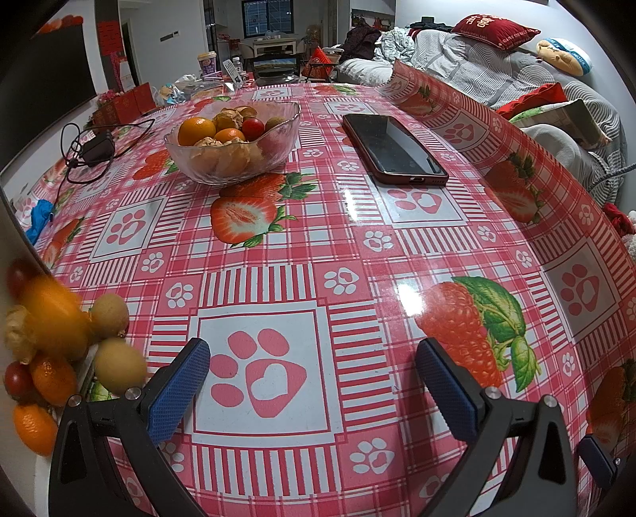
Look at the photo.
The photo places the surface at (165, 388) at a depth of seven centimetres.
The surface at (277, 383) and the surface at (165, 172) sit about twenty-five centimetres from each other.
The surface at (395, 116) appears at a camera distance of thirty centimetres.
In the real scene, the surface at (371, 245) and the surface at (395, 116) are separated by twenty-eight centimetres, point to point.
